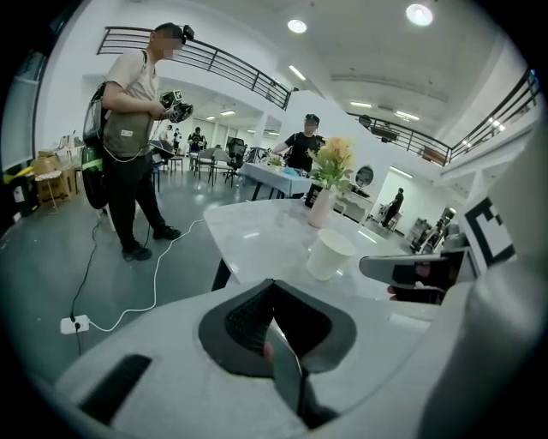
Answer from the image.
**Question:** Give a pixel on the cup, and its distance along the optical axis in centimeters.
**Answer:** 330,253, 18.7 centimetres

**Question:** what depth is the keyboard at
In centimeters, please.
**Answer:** keyboard not visible

